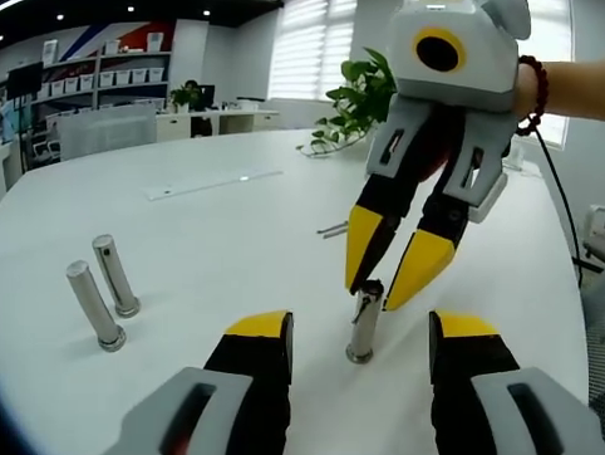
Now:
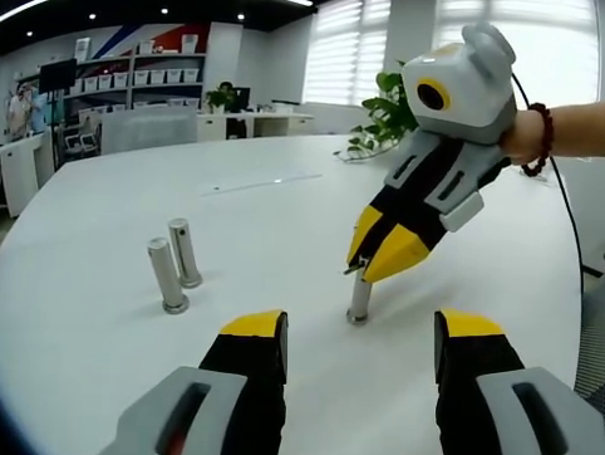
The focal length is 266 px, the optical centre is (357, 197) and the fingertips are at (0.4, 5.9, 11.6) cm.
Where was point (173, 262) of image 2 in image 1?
[99, 289]
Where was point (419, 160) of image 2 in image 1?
[409, 137]
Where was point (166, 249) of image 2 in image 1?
[86, 275]
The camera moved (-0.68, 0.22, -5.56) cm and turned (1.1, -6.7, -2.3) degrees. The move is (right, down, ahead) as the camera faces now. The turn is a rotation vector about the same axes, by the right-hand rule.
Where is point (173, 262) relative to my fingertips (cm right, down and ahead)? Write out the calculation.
Same point in image 1: (99, 289)
Lens distortion: too large to triangulate
Estimated depth ≈ 17.6 cm
Right of the camera ≈ -15.2 cm
Down from the camera ≈ 5.4 cm
From the fingertips = (right, down, depth) − fingertips = (-15.2, 5.4, 17.6) − (0.4, 5.9, 11.6) = (-15.6, -0.5, 6.0) cm
Between the fingers? no
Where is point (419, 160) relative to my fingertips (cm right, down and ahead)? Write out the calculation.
Same point in image 1: (409, 137)
Lens distortion: too large to triangulate
Estimated depth ≈ 20.4 cm
Right of the camera ≈ 4.9 cm
Down from the camera ≈ -2.9 cm
From the fingertips = (right, down, depth) − fingertips = (4.9, -2.9, 20.4) − (0.4, 5.9, 11.6) = (4.5, -8.8, 8.8) cm
Between the fingers? no
